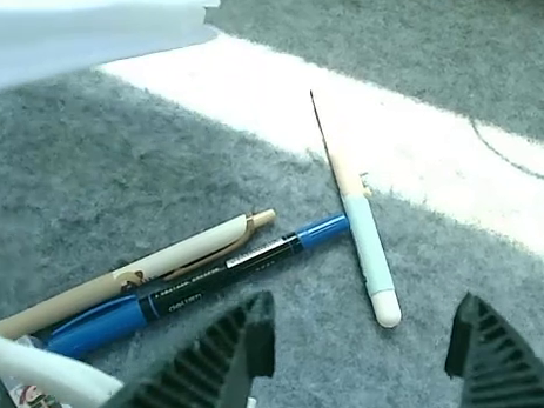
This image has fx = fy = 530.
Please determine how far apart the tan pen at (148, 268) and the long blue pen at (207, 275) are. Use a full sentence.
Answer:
The tan pen at (148, 268) and the long blue pen at (207, 275) sit about 0.027 m from each other.
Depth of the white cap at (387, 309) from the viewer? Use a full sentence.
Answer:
The camera sees the white cap at (387, 309) at a depth of 0.228 m.
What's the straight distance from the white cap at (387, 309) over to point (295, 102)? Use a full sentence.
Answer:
The straight-line distance between the white cap at (387, 309) and point (295, 102) is 0.125 m.
